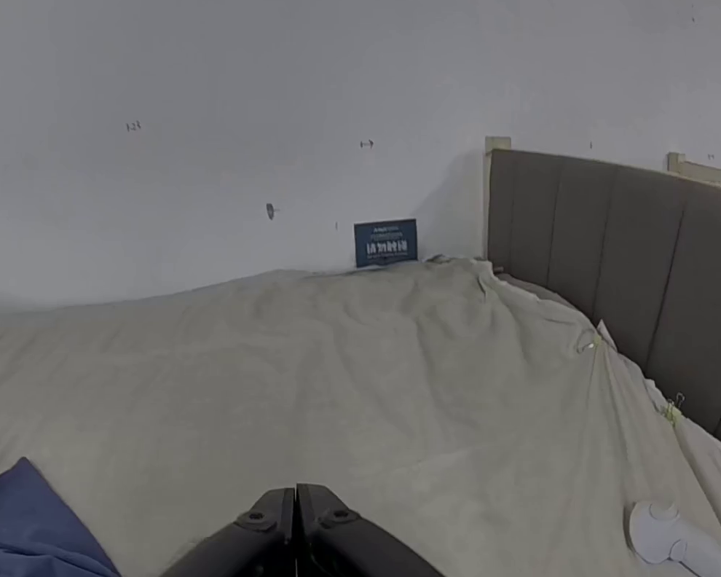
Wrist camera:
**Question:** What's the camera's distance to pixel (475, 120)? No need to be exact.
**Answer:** approximately 111 cm

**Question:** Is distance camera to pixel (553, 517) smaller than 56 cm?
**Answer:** yes

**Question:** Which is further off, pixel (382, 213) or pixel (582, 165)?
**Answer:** pixel (382, 213)

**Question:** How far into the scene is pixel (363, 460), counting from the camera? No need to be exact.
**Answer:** approximately 45 cm

